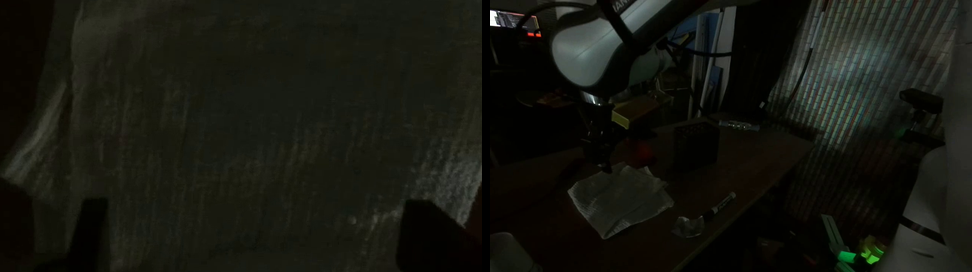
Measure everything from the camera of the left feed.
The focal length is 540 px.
Measured in 3D, the distance from point (416, 136) to the cloth at (292, 95) is 5 centimetres.
In camera coordinates, the cloth at (292, 95) has a depth of 24 centimetres.
In camera coordinates, point (335, 223) has a depth of 26 centimetres.
The distance between the lens and point (416, 136) is 25 centimetres.
Point (138, 8) sits 23 centimetres from the camera.
